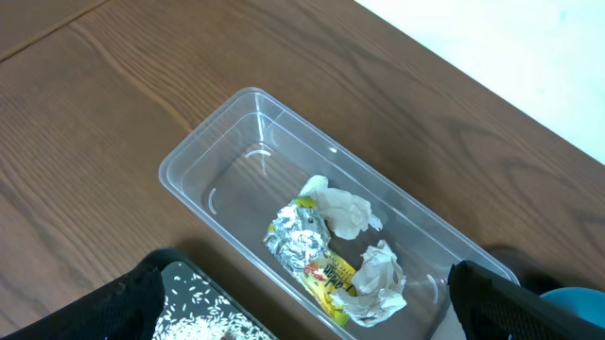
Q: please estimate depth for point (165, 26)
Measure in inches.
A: 17.9
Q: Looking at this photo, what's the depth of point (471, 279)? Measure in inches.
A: 3.2
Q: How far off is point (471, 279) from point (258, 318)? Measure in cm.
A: 28.5
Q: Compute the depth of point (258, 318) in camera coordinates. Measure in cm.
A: 32.0
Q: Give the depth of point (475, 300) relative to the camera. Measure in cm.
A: 7.9
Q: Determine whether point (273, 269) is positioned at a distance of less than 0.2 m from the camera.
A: no
